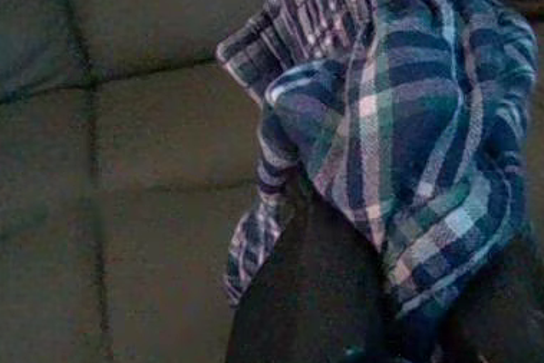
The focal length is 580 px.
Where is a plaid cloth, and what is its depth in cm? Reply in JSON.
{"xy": [379, 59], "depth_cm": 7.6}
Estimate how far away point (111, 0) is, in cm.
85.0
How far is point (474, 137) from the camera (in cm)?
7.2
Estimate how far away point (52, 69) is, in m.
0.83
